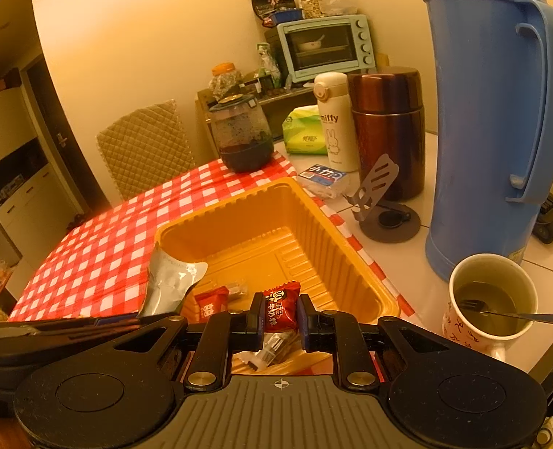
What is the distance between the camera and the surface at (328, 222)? Roughly 28.9cm.
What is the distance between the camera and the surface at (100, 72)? Roughly 104.2cm.
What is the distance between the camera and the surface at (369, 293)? Roughly 21.2cm.
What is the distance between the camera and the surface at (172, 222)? Roughly 37.3cm.
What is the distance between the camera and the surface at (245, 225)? Roughly 39.4cm.
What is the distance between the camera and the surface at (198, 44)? Roughly 113.3cm.
